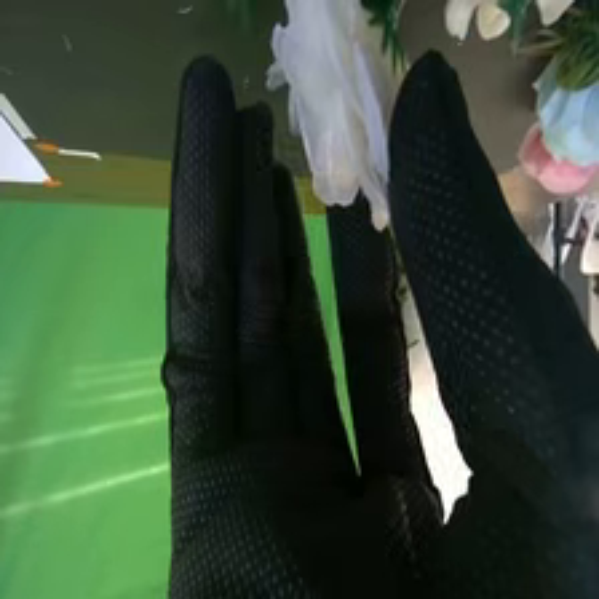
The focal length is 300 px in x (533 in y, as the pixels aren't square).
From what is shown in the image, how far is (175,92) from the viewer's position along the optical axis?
0.165 m
